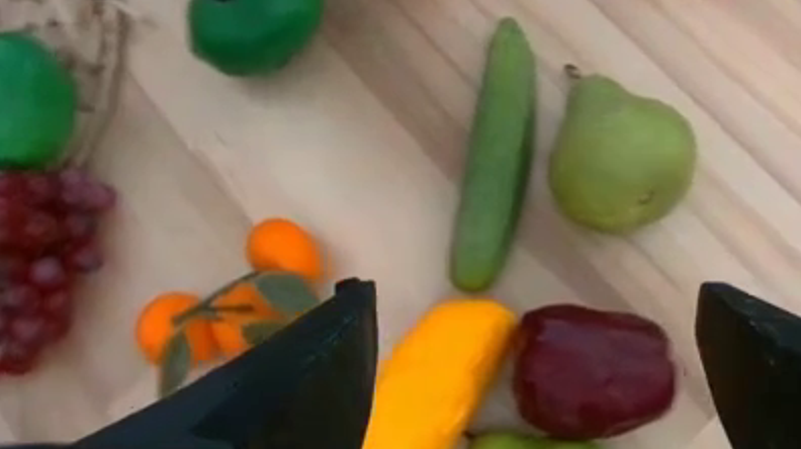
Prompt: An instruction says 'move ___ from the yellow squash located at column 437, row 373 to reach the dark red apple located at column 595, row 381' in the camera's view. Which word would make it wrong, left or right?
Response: Left

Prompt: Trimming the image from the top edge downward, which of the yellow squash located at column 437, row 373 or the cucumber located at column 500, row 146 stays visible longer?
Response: The yellow squash

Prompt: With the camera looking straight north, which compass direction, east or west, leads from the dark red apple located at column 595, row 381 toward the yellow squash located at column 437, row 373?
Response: West

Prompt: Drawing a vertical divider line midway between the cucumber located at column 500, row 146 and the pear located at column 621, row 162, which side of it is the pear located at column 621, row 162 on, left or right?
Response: Right

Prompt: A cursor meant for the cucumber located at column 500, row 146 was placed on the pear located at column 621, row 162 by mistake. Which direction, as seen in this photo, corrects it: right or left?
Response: Left

